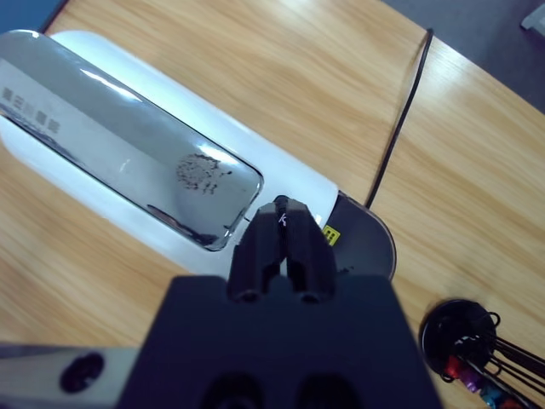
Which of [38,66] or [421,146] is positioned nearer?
[38,66]

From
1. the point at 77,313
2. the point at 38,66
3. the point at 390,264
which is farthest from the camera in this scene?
the point at 77,313

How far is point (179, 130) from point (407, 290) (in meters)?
0.355

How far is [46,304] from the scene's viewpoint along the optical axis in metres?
0.340

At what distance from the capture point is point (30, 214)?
34.2cm

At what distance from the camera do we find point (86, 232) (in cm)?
34.4

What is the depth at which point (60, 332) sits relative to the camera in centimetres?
34.0

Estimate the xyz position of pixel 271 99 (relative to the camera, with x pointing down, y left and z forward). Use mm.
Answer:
(-165, 12, 355)

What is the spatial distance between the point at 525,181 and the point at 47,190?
684 mm

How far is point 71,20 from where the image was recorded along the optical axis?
35.0 cm

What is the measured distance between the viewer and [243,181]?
5.10 inches

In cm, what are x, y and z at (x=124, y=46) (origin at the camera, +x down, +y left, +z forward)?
(-24.0, 21.9, 35.1)

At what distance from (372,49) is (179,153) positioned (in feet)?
1.184

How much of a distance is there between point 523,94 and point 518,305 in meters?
1.296

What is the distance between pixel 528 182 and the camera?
364 millimetres

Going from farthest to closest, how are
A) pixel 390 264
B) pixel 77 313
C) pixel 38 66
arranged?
pixel 77 313 > pixel 390 264 > pixel 38 66

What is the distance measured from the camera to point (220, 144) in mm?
136

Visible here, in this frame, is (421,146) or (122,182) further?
(421,146)

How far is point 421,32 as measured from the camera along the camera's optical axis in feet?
1.191

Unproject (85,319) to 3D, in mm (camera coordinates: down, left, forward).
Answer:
(140, 266, 341)

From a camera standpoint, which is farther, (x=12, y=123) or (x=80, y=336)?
(x=80, y=336)

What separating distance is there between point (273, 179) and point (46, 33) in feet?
1.539

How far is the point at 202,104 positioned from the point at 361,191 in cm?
26.3
